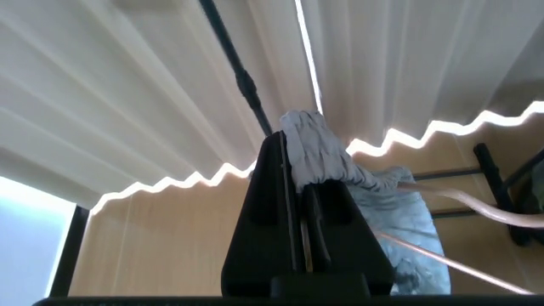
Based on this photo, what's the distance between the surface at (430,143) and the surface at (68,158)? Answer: Straight line: 151.5 cm.
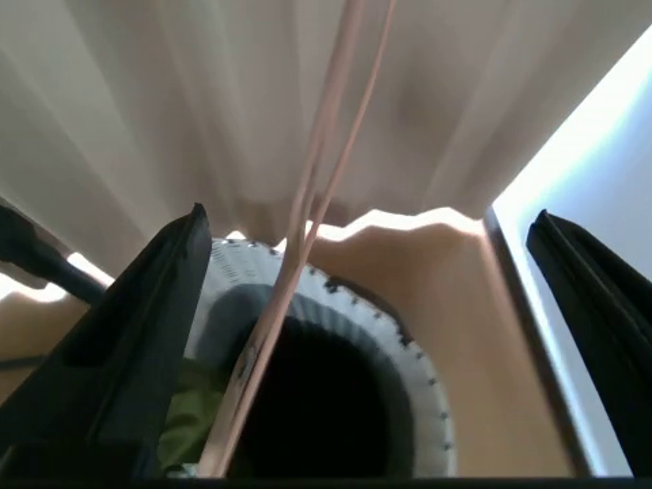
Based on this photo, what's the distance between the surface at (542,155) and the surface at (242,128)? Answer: Straight line: 61.2 cm.
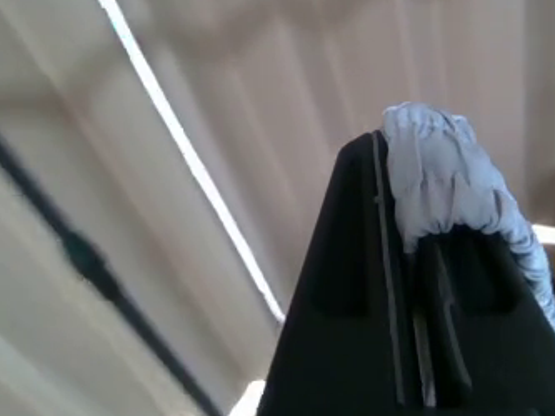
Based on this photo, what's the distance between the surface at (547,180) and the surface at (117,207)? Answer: Straight line: 88.1 cm.
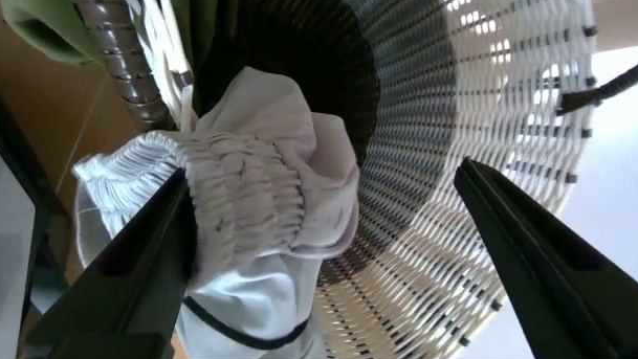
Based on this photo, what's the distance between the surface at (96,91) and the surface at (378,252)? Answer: Straight line: 45.5 cm.
